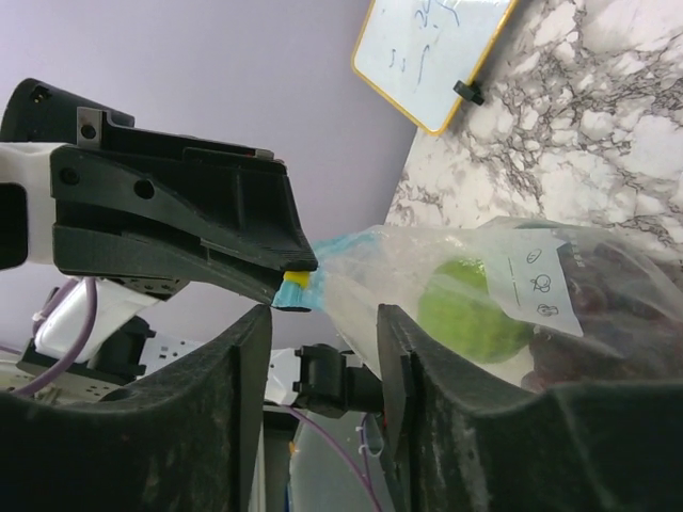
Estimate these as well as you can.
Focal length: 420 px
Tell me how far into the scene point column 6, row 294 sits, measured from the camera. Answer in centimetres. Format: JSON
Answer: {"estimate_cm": 71}
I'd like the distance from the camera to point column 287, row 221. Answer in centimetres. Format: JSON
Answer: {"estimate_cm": 18}
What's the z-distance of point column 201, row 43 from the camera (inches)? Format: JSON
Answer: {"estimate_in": 25}
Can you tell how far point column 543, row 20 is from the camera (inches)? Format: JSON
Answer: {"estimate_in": 18}
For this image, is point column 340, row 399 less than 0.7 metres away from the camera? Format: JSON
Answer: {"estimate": true}
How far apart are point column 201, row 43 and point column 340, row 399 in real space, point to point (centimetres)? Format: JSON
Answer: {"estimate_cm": 56}
